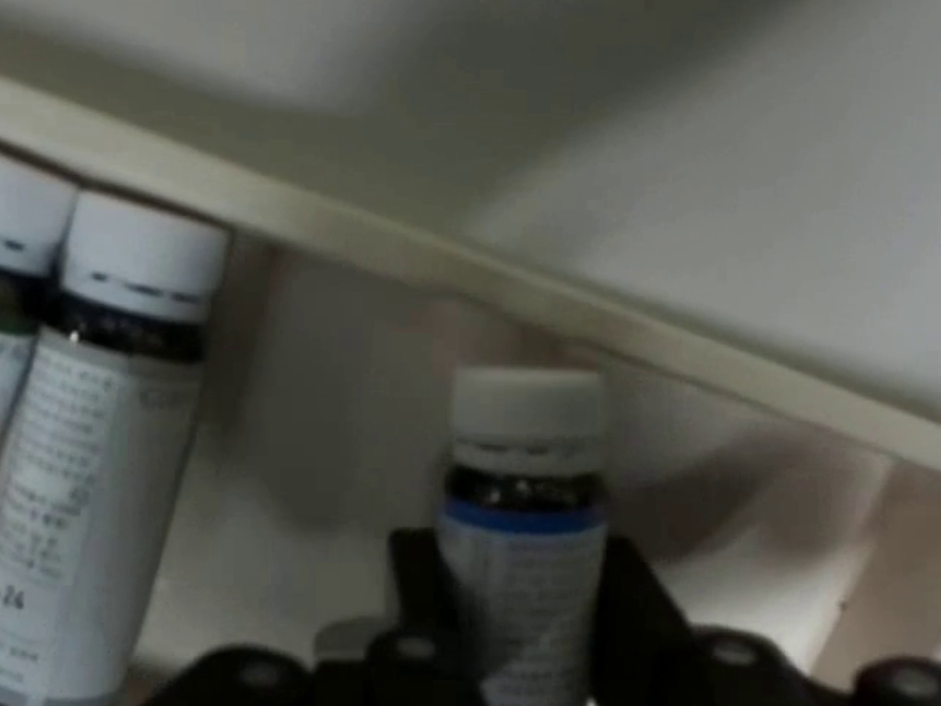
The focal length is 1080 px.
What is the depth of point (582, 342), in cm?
15.3
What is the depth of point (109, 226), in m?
0.145
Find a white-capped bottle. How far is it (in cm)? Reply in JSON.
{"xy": [97, 445], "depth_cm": 14.8}
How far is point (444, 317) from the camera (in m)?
0.166
